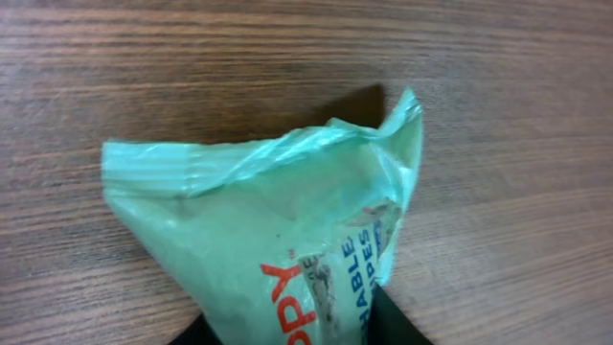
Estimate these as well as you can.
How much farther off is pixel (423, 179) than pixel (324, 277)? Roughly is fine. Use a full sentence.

The depth gap between pixel (324, 277) and the farther pixel (423, 179) is 0.05 meters.

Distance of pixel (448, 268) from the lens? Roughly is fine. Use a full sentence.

In this image, the depth of pixel (448, 268) is roughly 0.13 meters.

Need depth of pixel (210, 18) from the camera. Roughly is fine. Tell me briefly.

The distance from the camera to pixel (210, 18) is 0.08 meters.

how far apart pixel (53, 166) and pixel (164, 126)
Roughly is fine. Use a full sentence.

The vector from pixel (53, 166) to pixel (164, 126) has a length of 0.03 meters.

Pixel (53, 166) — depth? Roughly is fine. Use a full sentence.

The distance between the camera and pixel (53, 166) comes out to 0.08 meters.

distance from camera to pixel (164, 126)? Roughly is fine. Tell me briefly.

Pixel (164, 126) is at a depth of 0.08 meters.

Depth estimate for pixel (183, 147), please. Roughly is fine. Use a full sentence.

In this image, the depth of pixel (183, 147) is roughly 0.08 meters.

